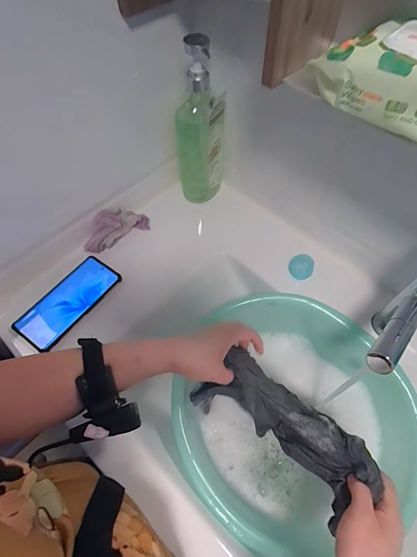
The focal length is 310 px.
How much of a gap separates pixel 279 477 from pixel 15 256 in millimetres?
542

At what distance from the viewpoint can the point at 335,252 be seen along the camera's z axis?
583mm

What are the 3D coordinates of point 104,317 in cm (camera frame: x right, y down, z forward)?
(-17.3, 6.8, 53.7)

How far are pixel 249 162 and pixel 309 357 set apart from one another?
40.7cm

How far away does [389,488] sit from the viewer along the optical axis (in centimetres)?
32.7

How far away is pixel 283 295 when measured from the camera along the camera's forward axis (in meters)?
0.517

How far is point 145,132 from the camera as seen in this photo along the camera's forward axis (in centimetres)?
58.5

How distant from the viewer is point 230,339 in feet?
1.306

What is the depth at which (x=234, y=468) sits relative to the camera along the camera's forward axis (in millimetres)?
480

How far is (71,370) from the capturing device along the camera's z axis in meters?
0.335

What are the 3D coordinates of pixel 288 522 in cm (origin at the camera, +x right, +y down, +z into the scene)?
(12.0, 36.0, 44.2)

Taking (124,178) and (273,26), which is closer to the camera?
(273,26)

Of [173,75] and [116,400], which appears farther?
[173,75]

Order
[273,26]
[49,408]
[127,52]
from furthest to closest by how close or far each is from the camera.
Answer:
[127,52]
[49,408]
[273,26]

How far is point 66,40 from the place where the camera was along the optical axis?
0.405 m

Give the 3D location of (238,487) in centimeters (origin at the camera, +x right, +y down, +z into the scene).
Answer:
(4.8, 32.2, 46.7)

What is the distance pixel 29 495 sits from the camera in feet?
0.853

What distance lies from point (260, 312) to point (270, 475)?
10.21 inches

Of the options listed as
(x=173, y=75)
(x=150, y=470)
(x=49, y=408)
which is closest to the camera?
(x=49, y=408)

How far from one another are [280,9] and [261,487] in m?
0.592

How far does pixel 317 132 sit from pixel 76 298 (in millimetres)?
488

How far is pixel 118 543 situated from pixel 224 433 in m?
0.247

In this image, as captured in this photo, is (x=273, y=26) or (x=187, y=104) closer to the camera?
(x=273, y=26)
